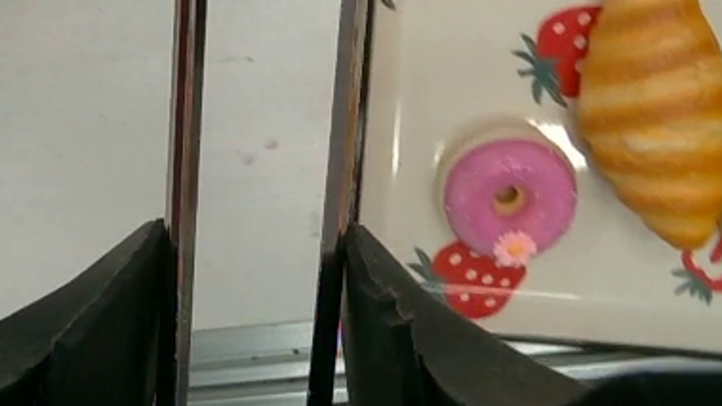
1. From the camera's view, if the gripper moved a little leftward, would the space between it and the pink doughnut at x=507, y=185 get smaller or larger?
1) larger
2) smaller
1
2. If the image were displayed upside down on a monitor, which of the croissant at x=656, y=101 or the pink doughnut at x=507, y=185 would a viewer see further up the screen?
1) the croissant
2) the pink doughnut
2
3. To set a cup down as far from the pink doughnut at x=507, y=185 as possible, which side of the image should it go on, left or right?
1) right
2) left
2
